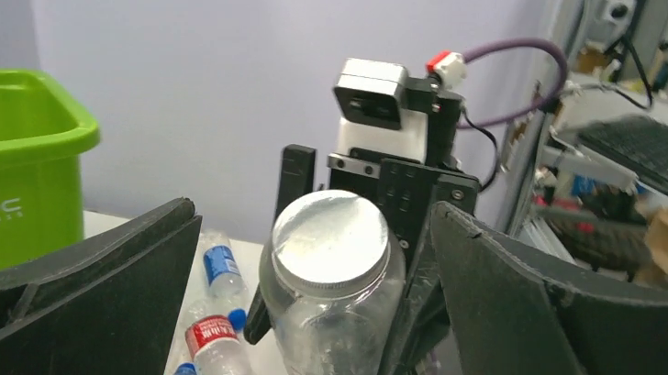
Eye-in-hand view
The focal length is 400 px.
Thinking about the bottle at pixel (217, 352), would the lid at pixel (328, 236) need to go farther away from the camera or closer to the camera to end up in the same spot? farther
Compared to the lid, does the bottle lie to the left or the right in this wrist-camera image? left
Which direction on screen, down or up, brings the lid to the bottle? down
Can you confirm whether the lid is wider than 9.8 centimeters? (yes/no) no
